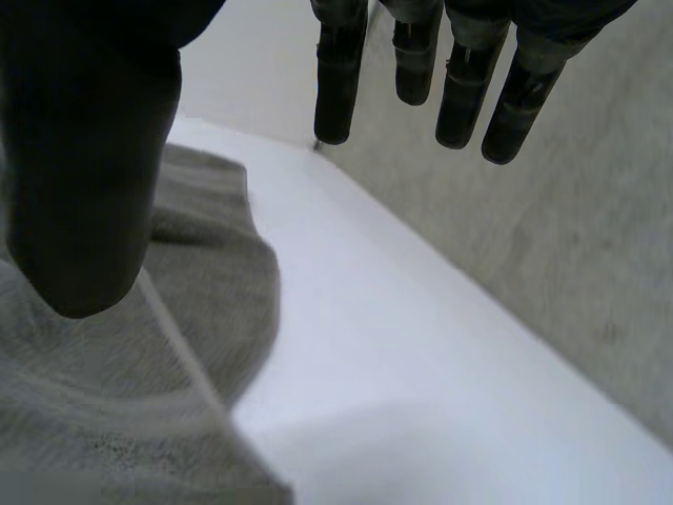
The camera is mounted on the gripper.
> From where this photo was taken, how far away is point [297, 318]? Use a full sentence.
The depth of point [297, 318] is 43.1 cm.
> From where this photo was taken, how far away is point [629, 366]? Use a full sentence.
The depth of point [629, 366] is 54.2 cm.
> From where this photo was taken, how far away is point [647, 221]? Use a full sentence.
The depth of point [647, 221] is 53.8 cm.
